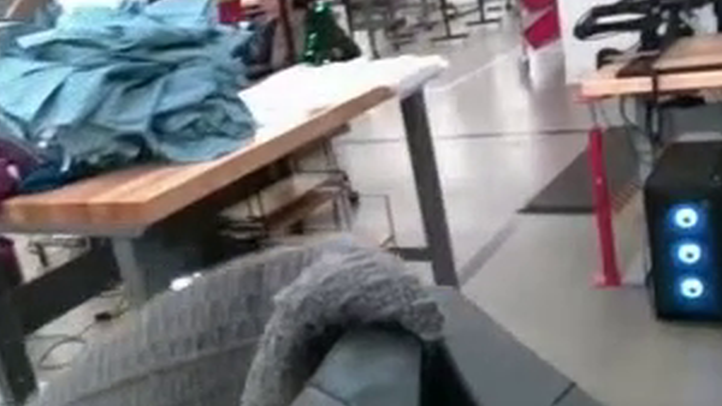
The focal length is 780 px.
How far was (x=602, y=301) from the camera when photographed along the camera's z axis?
294.7 cm

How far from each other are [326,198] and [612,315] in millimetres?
1115

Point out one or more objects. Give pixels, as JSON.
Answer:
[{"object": "towel", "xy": [297, 308]}]

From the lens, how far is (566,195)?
4103mm

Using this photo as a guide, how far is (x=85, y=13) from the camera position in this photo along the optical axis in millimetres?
1700

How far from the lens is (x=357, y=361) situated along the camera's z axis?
0.081m

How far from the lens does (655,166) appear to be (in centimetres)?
274.2

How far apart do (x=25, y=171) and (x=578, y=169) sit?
3.451 meters

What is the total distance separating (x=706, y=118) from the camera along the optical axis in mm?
3106

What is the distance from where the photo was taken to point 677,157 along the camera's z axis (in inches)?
109.60

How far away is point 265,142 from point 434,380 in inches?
62.36

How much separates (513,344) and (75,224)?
1.486 m

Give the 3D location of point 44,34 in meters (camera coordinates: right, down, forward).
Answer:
(-0.668, -0.356, 1.625)

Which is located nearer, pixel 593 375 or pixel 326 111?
pixel 326 111

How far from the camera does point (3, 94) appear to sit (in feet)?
5.224

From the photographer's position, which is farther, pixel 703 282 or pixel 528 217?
pixel 528 217

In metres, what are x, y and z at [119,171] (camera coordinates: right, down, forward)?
(-0.498, -0.065, 1.595)
